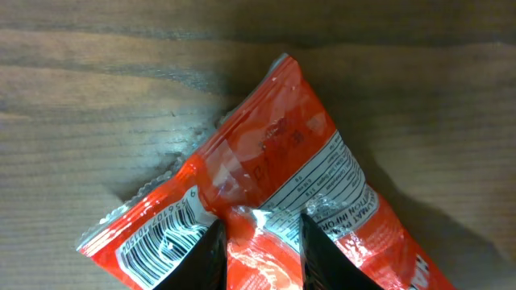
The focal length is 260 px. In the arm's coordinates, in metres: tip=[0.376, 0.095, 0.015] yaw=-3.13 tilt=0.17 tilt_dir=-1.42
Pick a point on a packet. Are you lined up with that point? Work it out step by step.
Packet: at (272, 170)
Going straight down, the gripper lands at: (255, 239)
Error right in the picture ≈ 0.006 m
Error up in the picture ≈ 0.028 m
Picture right, in the arm's axes = (cos(yaw), sin(yaw)) = (cos(-3.13), sin(-3.13)) = (-1.000, -0.012)
Picture up, in the arm's axes = (-sin(yaw), cos(yaw)) = (0.012, -1.000)
Move = error right × picture right + error up × picture up = 0.006 × (-1.000, -0.012) + 0.028 × (0.012, -1.000) = (-0.006, -0.028) m
Target = tip + move = (0.376, 0.095) + (-0.006, -0.028) = (0.370, 0.067) m
Length of the move = √((-0.006)² + (-0.028)²) = 0.029 m
Lined up (within 0.02 m)? 0.029 ≥ 0.02, so no
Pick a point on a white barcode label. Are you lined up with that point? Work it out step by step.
White barcode label: at (151, 253)
Going straight down, the gripper lands at: (255, 239)
Error right in the picture ≈ -0.038 m
Error up in the picture ≈ -0.007 m
Picture right, in the arm's axes = (cos(yaw), sin(yaw)) = (cos(-3.13), sin(-3.13)) = (-1.000, -0.012)
Picture up, in the arm's axes = (-sin(yaw), cos(yaw)) = (0.012, -1.000)
Move = error right × picture right + error up × picture up = -0.038 × (-1.000, -0.012) + (-0.007) × (0.012, -1.000) = (0.038, 0.007) m
Target = tip + move = (0.376, 0.095) + (0.038, 0.007) = (0.414, 0.102) m
Length of the move = √(0.038² + 0.007²) = 0.039 m
Lined up (within 0.02 m)? 0.039 ≥ 0.02, so no
